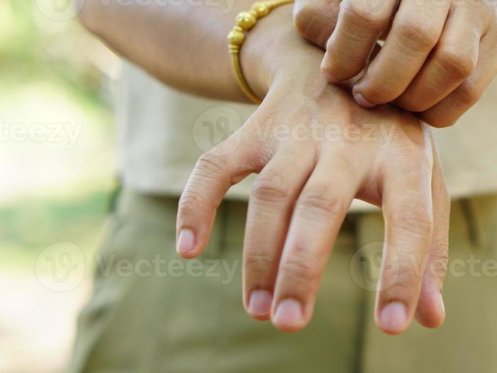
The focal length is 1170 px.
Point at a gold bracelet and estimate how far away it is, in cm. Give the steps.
Location: (241, 36)
Endpoints: (237, 84), (261, 0)
Apparent size = sqrt((261 - 237)^2 + (84 - 0)^2) = 87 px
Physical size: about 4.2 cm
Depth = focal length * physical size / apparent size = 1170 * 4.2 / 87 = 56.5 cm
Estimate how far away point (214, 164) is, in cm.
50.7
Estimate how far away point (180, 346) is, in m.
0.681
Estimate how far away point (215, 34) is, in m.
0.573
